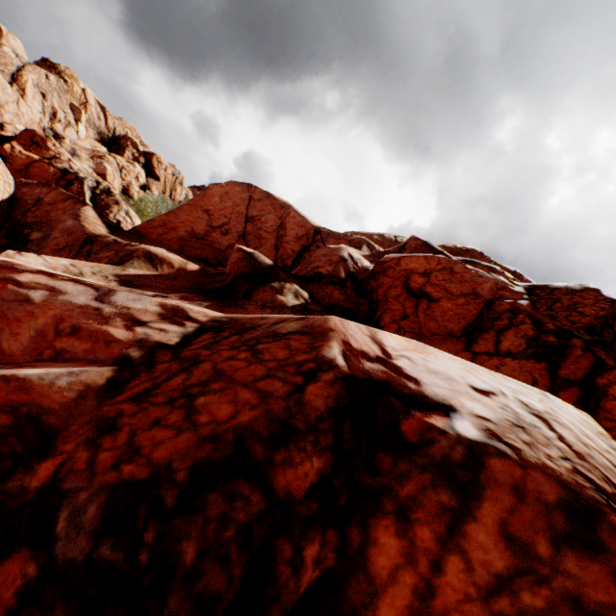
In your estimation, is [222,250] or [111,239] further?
[222,250]

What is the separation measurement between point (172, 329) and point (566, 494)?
6219 mm

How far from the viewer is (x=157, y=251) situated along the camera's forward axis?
16672mm

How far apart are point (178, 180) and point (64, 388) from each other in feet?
207

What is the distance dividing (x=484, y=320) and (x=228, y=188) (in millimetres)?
25602

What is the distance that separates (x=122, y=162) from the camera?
4675 cm

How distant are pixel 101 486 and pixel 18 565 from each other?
755mm

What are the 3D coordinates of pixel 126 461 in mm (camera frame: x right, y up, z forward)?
(-2039, -1725, 3461)

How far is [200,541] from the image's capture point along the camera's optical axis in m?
3.02

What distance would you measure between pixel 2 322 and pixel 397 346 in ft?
23.0

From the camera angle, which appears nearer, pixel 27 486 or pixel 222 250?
pixel 27 486

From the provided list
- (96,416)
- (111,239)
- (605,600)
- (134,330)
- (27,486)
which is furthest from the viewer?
(111,239)

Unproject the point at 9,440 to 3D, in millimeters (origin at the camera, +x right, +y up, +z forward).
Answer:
(-3631, -1608, 3742)

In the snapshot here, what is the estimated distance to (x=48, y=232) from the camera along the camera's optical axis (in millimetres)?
19531

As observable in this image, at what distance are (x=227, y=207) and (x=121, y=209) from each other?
30.9 feet

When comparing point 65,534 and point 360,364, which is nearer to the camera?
point 65,534

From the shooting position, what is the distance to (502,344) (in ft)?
40.1

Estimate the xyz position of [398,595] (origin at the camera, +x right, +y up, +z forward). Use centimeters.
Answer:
(93, -295, 316)

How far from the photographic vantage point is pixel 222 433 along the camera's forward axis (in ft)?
11.7

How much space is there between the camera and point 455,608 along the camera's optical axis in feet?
9.95

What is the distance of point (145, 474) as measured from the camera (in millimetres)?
3281

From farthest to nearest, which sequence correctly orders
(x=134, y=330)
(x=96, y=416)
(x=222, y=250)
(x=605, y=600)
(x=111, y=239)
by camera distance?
(x=222, y=250) > (x=111, y=239) > (x=134, y=330) > (x=96, y=416) > (x=605, y=600)

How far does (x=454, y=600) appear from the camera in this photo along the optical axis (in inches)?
121
